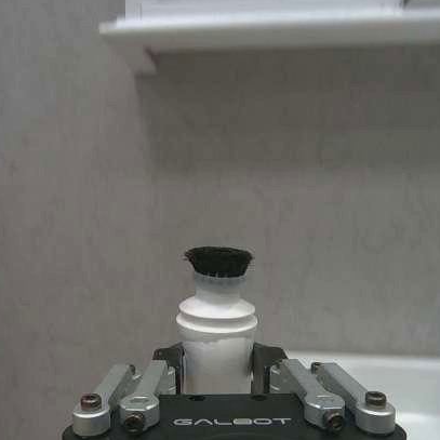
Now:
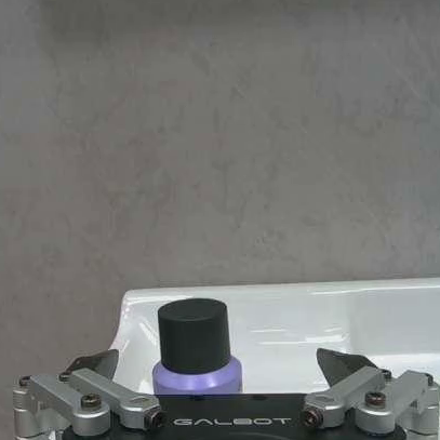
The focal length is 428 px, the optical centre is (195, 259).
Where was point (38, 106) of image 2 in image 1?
[139, 212]
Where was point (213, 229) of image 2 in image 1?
[258, 309]
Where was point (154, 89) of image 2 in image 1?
[224, 208]
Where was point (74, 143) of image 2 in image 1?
[162, 240]
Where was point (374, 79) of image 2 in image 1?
[382, 214]
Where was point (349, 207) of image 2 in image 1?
[359, 301]
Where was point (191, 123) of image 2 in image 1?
[249, 234]
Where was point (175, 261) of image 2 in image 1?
hidden
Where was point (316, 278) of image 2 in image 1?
[332, 350]
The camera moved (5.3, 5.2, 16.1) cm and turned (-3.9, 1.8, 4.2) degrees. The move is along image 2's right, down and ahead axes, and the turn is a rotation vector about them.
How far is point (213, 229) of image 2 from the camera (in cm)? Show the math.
Match in image 1: (258, 309)
Lens distortion: small
Corrected for the turn = (258, 309) rotated by (3.9, -1.8, -4.2) degrees = (246, 275)
Parallax in y = 275 - 229 = 46 px
Pixels from centre = 275 - 259 = 16 px
Depth = (focal length * move down - pixels from centre * move ahead) / parallax = (428 * 5.2 - 16 * 16.1) / 46 = (2225.6 - 257.6) / 46 = 1968 / 46 = 42.8 cm
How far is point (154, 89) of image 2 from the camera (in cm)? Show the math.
Match in image 1: (224, 208)
Lens distortion: small
Corrected for the turn = (224, 208) rotated by (3.9, -1.8, -4.2) degrees = (206, 177)
Parallax in y = 177 - 89 = 88 px
Pixels from centre = 177 - 259 = -82 px
Depth = (focal length * move down - pixels from centre * move ahead) / parallax = (428 * 5.2 - (-82) * 16.1) / 88 = (2225.6 - (-1320.2)) / 88 = 3545.8 / 88 = 40.3 cm
